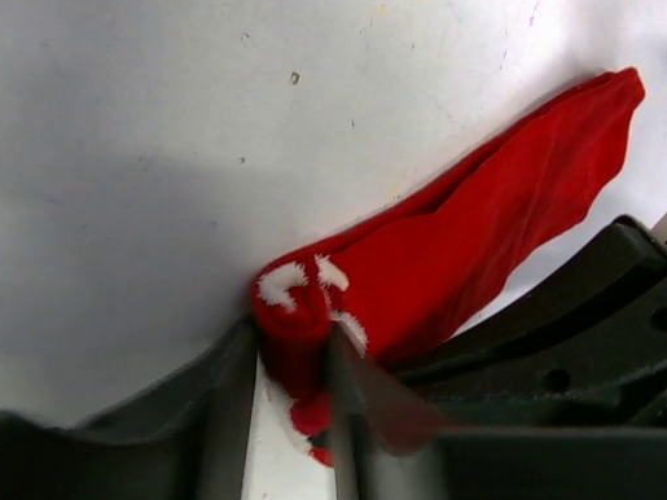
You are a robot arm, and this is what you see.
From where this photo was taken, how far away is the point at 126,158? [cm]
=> ~10.4cm.
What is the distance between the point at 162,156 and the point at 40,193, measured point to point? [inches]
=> ~1.0in.
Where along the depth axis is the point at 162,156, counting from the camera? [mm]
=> ~109mm.
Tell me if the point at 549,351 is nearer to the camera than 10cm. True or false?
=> False.
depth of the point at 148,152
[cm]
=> ~10.6cm.
